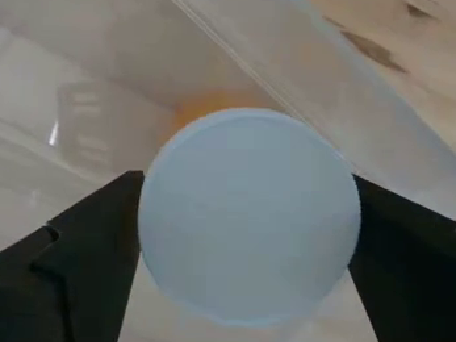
Is the white cap located at x=162, y=226 on the gripper's right or left side? Answer: Left
